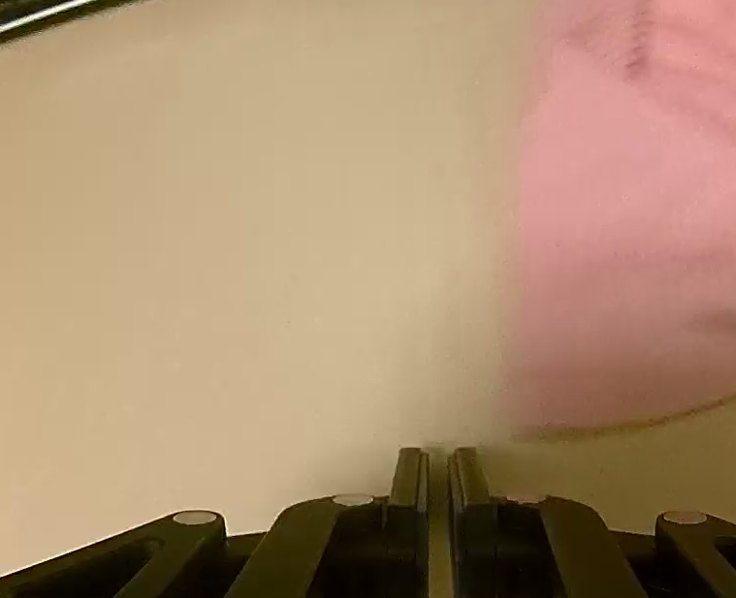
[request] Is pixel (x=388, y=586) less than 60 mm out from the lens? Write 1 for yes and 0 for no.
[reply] 0
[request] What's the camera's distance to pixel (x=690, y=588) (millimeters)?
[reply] 78 mm
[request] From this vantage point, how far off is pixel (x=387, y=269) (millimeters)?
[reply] 220 mm
